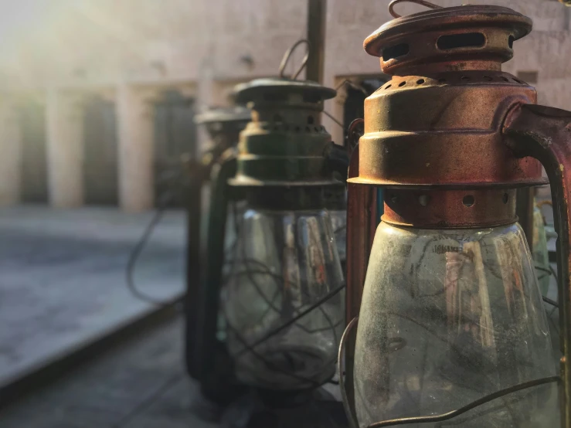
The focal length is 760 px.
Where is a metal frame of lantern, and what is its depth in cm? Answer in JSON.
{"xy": [270, 182], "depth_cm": 49.0}
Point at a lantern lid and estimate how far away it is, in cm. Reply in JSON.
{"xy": [448, 39], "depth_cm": 36.8}
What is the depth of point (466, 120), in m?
0.358
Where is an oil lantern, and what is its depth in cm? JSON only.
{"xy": [273, 249], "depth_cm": 52.6}
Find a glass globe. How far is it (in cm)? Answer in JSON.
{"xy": [453, 329], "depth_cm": 37.4}
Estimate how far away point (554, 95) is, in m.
0.445
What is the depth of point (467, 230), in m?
0.375
